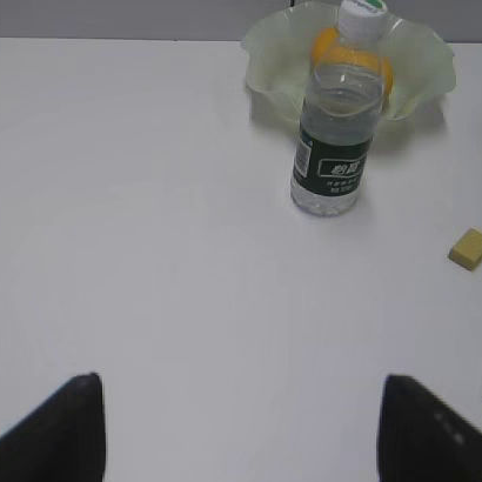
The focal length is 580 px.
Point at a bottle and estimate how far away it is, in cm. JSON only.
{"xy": [342, 102], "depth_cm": 42.2}
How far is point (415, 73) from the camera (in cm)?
60.8
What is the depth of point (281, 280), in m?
0.451
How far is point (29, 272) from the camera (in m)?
0.452
